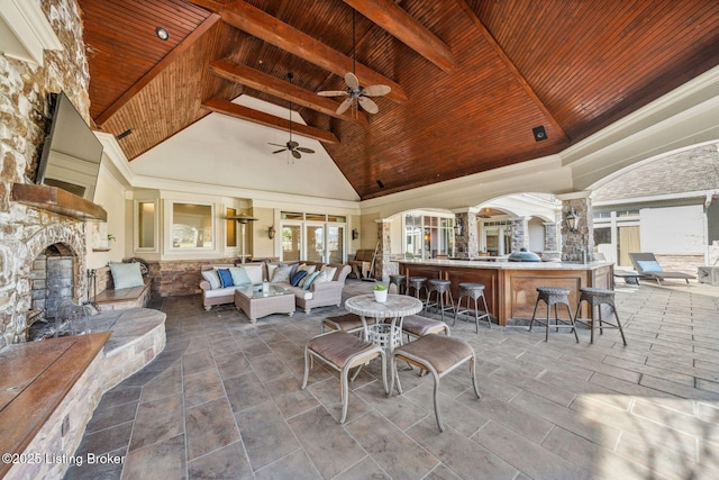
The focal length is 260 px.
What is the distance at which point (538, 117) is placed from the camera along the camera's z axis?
505 cm

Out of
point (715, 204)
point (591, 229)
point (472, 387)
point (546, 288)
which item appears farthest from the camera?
point (715, 204)

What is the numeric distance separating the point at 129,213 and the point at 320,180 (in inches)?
223

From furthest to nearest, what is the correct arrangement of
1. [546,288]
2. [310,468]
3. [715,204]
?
[715,204], [546,288], [310,468]

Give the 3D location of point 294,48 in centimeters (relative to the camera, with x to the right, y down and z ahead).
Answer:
(-104, -309, 424)

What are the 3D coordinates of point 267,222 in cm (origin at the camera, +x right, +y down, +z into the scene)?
(-312, -61, 893)

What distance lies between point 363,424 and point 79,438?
208cm

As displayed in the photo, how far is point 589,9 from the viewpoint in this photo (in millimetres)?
3230

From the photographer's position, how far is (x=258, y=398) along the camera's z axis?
2.47 metres

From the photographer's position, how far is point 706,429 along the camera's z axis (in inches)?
78.3

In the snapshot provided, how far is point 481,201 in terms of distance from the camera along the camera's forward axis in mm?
6887

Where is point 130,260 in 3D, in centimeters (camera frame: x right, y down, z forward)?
(-605, 53, 693)

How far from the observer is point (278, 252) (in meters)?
9.05

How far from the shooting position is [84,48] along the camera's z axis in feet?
11.3

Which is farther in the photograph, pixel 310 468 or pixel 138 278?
pixel 138 278

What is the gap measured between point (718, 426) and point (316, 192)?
31.4 feet

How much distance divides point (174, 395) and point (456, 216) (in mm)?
7146

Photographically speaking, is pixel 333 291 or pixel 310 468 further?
pixel 333 291

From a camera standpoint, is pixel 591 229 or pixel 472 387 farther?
pixel 591 229

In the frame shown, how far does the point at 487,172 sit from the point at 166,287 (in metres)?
8.97

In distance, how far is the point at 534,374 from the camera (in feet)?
9.30

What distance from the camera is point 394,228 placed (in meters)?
11.0

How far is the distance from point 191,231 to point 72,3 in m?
5.59
